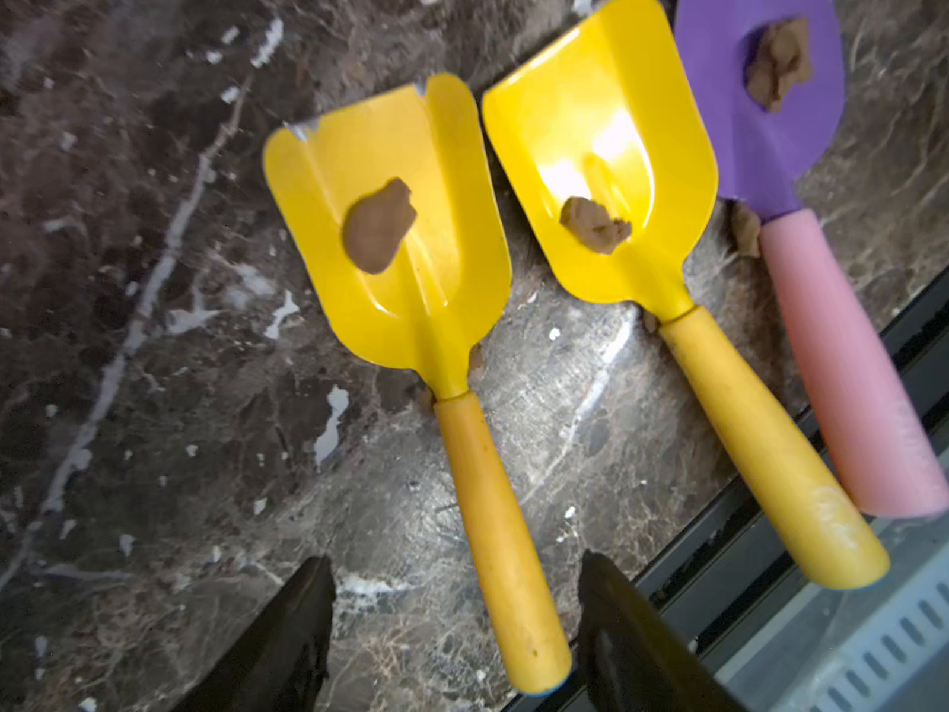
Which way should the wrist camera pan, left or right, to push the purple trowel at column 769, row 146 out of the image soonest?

left

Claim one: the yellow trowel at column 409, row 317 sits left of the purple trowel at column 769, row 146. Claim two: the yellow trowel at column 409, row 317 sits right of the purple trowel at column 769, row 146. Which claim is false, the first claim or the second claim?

the second claim

